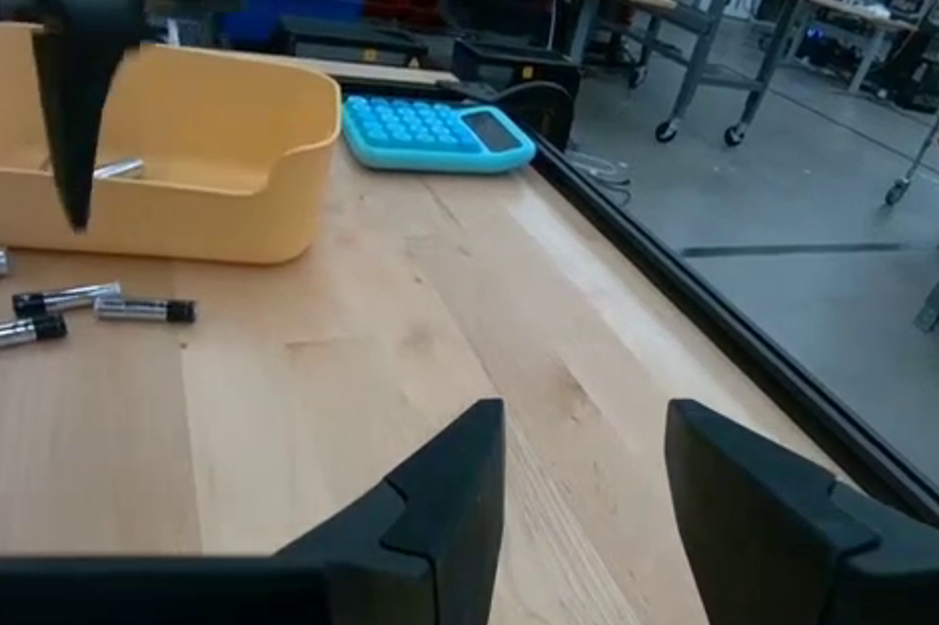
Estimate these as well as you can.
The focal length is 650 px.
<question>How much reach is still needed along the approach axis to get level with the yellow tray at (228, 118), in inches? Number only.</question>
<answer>14.5</answer>
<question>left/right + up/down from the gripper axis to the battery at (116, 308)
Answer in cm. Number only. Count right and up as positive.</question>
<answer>[-20.9, -5.3]</answer>
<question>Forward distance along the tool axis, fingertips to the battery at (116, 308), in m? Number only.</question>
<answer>0.193</answer>
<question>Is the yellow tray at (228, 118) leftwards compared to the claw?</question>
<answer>Yes.</answer>
